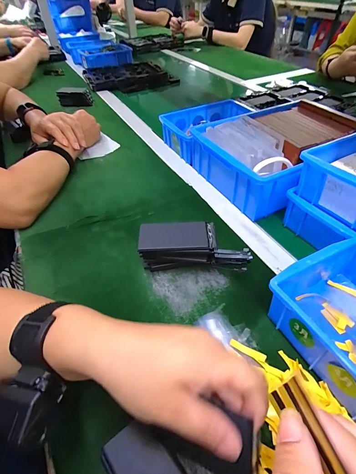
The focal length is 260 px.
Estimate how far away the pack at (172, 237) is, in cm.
31.9
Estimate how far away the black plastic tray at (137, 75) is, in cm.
98.7
